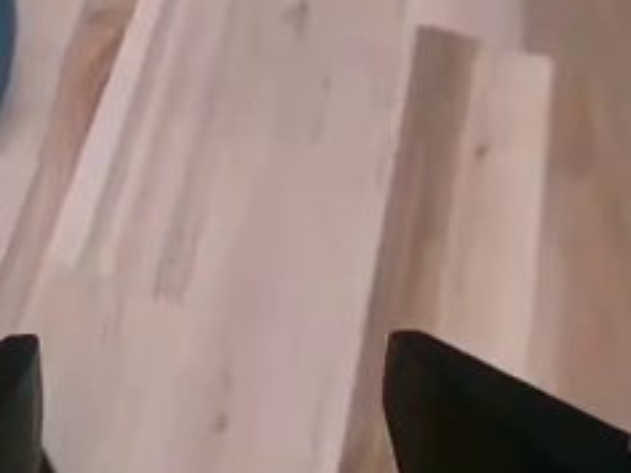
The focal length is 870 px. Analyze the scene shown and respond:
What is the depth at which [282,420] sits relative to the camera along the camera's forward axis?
0.221m

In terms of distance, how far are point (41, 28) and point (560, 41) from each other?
0.164m

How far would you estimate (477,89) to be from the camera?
27.9 centimetres

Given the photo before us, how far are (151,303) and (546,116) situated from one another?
0.446ft

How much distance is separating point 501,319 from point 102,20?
0.474ft

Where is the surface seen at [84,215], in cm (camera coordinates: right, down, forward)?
(-6.3, -0.6, 23.0)

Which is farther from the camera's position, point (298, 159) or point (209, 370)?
point (298, 159)

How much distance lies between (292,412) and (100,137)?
93mm

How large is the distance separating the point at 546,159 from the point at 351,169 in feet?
0.196

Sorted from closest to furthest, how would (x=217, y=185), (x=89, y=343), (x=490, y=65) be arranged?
(x=89, y=343) < (x=217, y=185) < (x=490, y=65)

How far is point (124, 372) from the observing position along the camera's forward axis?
0.707 feet

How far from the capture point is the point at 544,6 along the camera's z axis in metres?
0.299

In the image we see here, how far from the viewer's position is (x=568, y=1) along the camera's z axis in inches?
11.92

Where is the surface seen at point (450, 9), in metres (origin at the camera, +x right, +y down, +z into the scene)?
(0.042, -0.073, 0.290)

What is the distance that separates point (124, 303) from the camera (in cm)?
22.3

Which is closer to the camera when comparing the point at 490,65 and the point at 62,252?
the point at 62,252

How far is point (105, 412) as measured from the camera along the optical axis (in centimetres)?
21.0

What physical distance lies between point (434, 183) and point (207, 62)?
7.6 cm

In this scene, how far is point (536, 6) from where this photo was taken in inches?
11.75

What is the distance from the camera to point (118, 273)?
22.6 cm

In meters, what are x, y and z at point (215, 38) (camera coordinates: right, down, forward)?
(-0.031, -0.061, 0.264)

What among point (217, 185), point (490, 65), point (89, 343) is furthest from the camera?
point (490, 65)

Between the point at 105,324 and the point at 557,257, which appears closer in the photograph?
the point at 105,324
